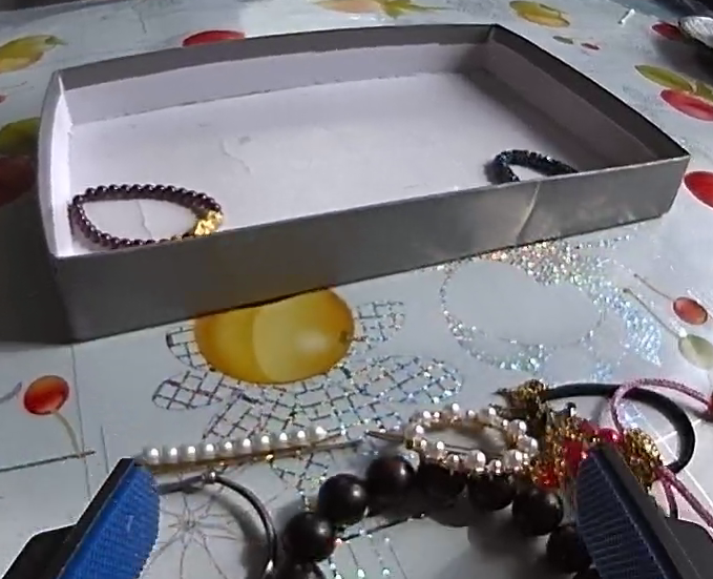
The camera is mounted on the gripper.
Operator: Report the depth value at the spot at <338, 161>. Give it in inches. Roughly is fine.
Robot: About 13 inches.
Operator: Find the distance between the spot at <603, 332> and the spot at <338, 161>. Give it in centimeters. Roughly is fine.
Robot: The distance is about 16 centimeters.
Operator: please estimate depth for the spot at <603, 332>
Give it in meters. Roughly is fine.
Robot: Close to 0.24 meters.
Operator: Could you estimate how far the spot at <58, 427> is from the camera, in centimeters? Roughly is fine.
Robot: It's about 19 centimeters away.
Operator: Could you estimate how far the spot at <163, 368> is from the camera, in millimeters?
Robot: About 213 millimeters from the camera.
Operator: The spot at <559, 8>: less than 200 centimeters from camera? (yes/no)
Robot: yes
